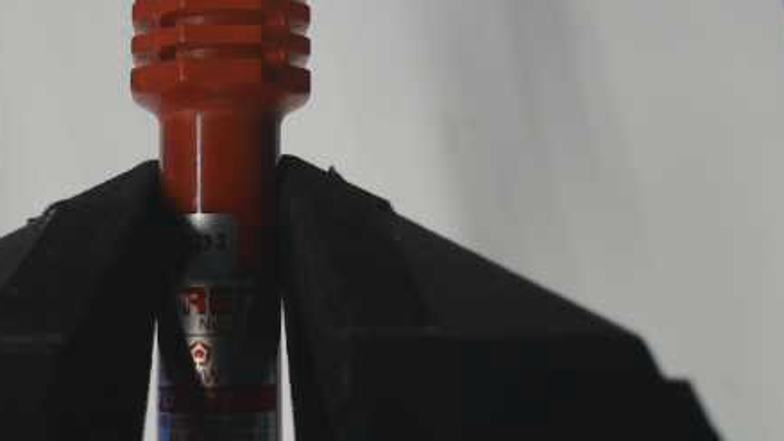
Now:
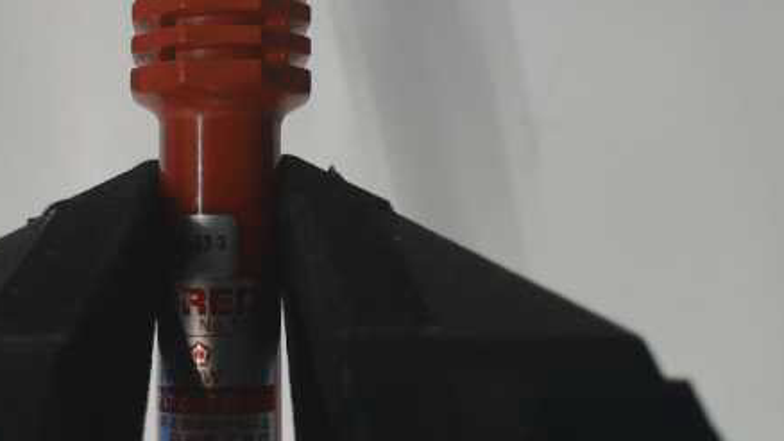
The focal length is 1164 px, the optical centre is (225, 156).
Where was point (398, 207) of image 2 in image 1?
hidden
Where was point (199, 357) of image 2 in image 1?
moved
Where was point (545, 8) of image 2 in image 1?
[456, 23]
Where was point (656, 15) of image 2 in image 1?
[552, 27]
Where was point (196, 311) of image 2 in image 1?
moved
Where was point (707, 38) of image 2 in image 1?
[599, 46]
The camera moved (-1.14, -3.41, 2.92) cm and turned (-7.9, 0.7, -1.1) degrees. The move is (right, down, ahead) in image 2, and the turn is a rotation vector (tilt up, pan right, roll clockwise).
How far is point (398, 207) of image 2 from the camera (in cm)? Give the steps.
In image 1: hidden, so can't triangulate
Depth by eye: about 21.8 cm
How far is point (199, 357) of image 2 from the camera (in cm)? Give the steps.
In image 1: it moved, so can't triangulate
Depth by eye: about 14.6 cm
